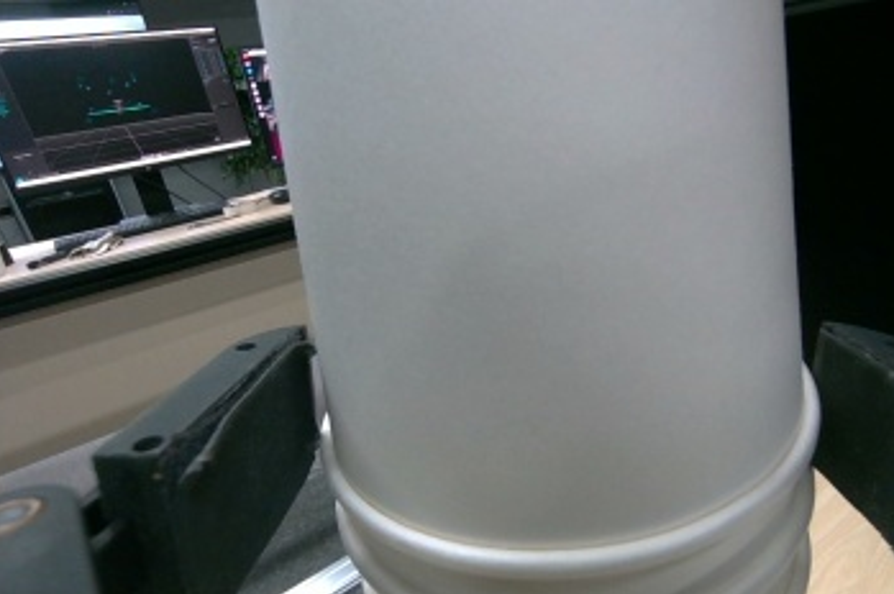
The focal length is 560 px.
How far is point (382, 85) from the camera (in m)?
0.050
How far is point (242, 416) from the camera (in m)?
0.075
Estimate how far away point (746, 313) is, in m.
0.059
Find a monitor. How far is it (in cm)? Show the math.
Pixel: (103, 106)
Edge pixels: (100, 35), (120, 175)
Size in the image = √((120 - 100)² + (175 - 35)²) = 141 px
True size ≈ 35.7 cm
Depth = focal length · true size / size in the image = 560 · 35.7 / 141 = 141.8 cm
